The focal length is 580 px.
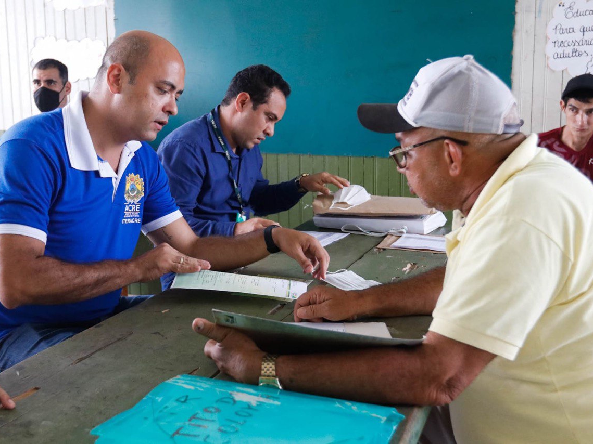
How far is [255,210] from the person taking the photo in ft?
11.0

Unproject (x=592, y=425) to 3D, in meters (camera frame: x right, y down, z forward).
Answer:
(0.57, 0.39, 1.11)

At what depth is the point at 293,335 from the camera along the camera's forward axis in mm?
1075

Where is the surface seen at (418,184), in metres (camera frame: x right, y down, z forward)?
(0.27, -0.08, 1.30)

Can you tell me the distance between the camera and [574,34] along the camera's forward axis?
368cm

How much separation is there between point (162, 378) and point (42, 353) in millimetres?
311

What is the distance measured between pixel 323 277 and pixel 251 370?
0.80 metres

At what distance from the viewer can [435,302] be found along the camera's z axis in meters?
1.55

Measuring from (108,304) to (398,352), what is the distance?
3.73 ft

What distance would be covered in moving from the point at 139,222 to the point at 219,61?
2.85 meters

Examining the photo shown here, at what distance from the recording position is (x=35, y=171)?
63.7 inches

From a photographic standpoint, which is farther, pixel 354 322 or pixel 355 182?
pixel 355 182

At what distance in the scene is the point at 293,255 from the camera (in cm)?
198

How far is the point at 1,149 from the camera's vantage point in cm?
164

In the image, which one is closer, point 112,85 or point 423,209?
point 112,85

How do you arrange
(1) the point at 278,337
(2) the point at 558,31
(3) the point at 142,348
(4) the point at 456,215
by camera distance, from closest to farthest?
(1) the point at 278,337 → (3) the point at 142,348 → (4) the point at 456,215 → (2) the point at 558,31

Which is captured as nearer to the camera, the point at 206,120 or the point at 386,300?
the point at 386,300

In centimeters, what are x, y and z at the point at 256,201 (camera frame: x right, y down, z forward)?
(-23, -12, 327)

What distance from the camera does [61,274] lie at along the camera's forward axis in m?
1.57

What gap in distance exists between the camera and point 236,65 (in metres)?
4.57

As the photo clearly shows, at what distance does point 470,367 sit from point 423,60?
11.0ft

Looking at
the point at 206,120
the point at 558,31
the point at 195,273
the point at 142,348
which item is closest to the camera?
the point at 142,348

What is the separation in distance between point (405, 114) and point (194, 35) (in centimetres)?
377
